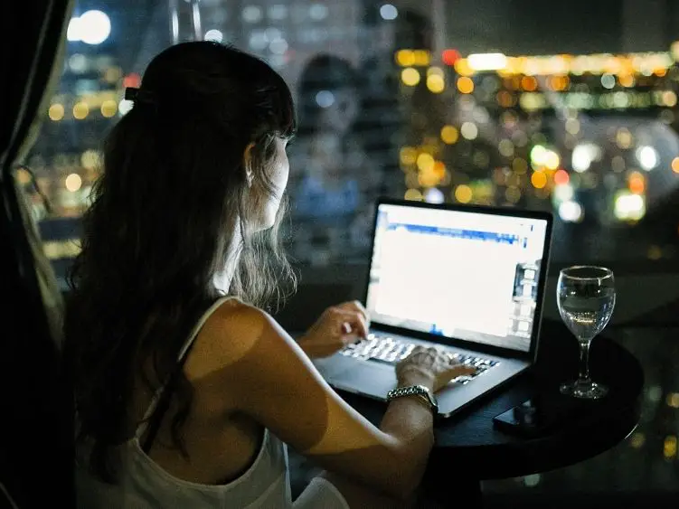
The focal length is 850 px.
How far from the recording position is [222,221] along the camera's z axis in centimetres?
120

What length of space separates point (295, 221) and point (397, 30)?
24.7 inches

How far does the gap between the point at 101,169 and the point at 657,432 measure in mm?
1807

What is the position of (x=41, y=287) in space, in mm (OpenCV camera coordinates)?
(-742, 81, 2076)

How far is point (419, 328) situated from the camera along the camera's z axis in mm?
1699

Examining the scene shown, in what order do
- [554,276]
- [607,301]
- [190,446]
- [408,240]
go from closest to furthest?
[190,446]
[607,301]
[408,240]
[554,276]

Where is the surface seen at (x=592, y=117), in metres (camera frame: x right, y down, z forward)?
(0.75, -0.41, 2.53)

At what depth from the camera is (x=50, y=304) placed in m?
2.09

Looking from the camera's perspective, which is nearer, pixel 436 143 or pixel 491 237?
pixel 491 237

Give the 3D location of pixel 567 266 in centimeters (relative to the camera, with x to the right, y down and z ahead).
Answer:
(64, 3, 242)

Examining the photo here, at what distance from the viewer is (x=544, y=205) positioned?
257 centimetres

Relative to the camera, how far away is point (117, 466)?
3.87ft

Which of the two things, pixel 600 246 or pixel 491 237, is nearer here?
pixel 491 237

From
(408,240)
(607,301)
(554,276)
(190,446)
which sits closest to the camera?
(190,446)

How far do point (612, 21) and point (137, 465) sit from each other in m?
1.91

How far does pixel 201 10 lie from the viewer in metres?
2.42

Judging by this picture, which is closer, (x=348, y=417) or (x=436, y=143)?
(x=348, y=417)

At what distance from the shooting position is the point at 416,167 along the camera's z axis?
2.50 meters

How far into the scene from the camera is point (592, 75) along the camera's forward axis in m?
2.49

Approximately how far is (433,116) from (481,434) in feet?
4.57

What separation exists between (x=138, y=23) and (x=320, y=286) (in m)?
0.92

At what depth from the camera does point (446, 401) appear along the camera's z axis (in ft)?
4.49

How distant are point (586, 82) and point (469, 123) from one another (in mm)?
349
